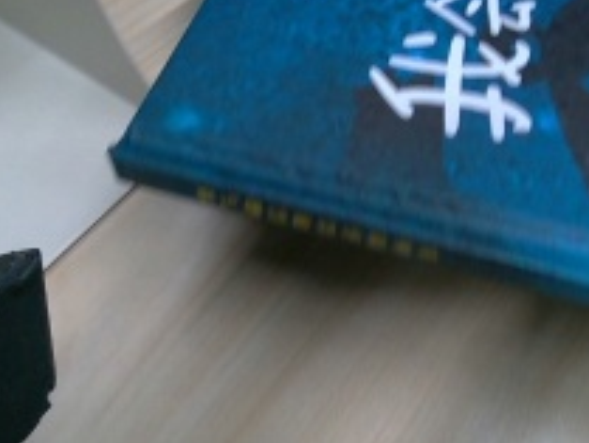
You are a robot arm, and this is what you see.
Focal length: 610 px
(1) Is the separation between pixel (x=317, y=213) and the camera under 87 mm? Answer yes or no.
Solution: No
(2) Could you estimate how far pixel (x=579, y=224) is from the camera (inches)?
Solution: 4.5 in
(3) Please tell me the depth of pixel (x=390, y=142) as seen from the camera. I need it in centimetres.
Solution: 12.1 cm
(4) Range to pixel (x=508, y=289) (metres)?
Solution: 0.154 m
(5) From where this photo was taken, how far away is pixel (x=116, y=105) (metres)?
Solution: 0.182 m
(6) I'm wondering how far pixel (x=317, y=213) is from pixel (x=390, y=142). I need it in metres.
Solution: 0.022 m
